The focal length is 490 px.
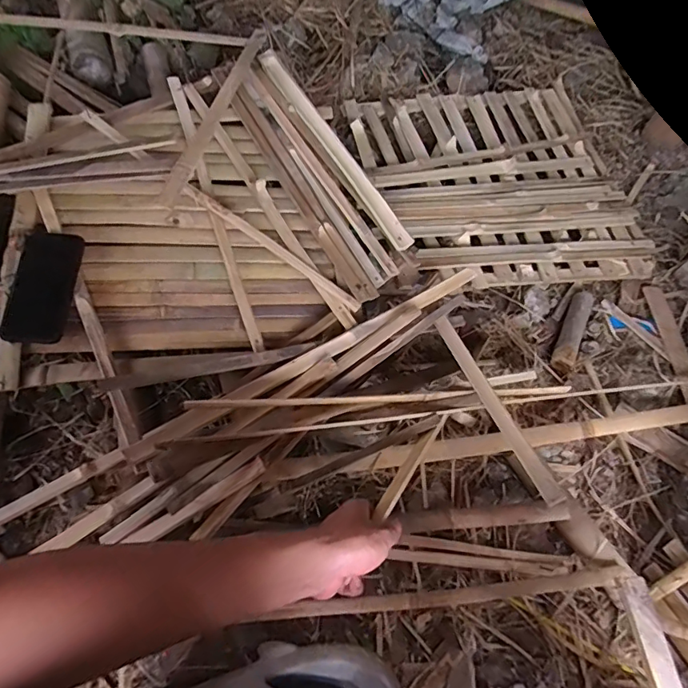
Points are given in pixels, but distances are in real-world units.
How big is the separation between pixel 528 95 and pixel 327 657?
1.137 meters

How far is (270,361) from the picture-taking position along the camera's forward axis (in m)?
0.674

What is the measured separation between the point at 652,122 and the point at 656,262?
1.330 ft

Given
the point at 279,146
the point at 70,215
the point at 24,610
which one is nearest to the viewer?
the point at 24,610

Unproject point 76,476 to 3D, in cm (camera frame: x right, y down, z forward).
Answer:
(-33.3, 16.5, 61.4)

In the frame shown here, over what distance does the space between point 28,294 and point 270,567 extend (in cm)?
80.2

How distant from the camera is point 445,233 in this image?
0.886m

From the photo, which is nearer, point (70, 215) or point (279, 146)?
point (70, 215)

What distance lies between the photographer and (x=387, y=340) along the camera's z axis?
2.290 ft

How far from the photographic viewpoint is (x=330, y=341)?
693 mm

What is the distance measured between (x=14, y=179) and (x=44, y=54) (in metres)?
0.420

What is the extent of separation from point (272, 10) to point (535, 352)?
1.002m

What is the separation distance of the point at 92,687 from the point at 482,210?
903 mm

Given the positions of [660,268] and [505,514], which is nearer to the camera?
[505,514]

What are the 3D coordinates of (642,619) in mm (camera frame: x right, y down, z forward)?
(213, 197, 352)

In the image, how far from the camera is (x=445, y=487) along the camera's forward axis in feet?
2.331

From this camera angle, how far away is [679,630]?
2.046ft

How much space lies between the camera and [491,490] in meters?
0.726

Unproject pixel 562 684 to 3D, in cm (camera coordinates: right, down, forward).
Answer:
(27.7, 43.2, 62.7)

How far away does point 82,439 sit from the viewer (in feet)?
2.279

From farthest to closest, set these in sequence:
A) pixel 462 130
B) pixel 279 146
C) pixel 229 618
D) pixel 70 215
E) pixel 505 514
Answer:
pixel 462 130 > pixel 279 146 > pixel 70 215 > pixel 505 514 > pixel 229 618

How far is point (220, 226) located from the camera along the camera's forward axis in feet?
2.545

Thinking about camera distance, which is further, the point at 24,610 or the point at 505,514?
the point at 505,514
